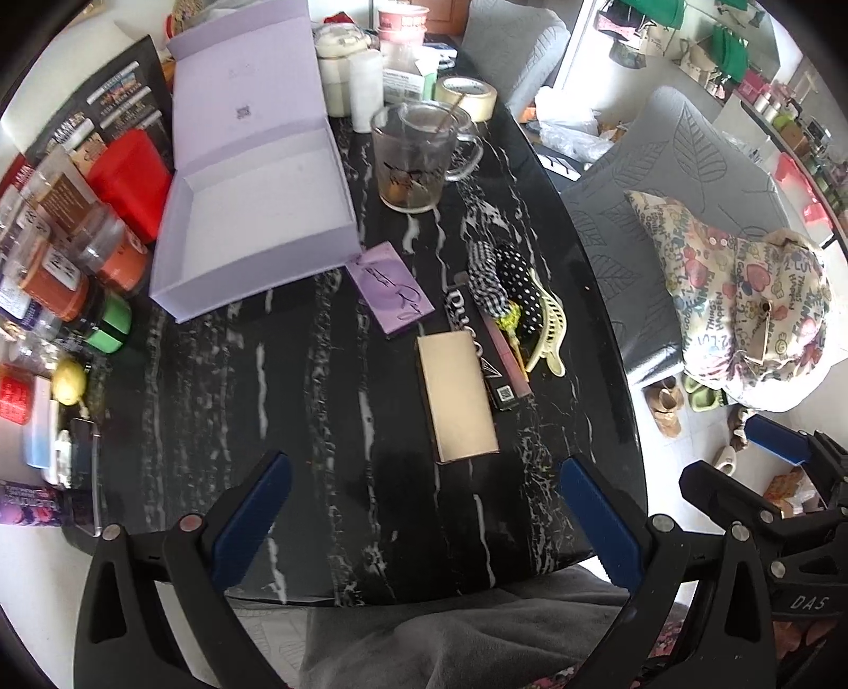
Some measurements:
After a horizontal flip of this frame, like a selfie preview, where would the open lilac box at (254, 211) appear: left or right?

right

If the robot shifts sideways to the camera's right, does it go toward or away from the open lilac box at (254, 211)?

away from

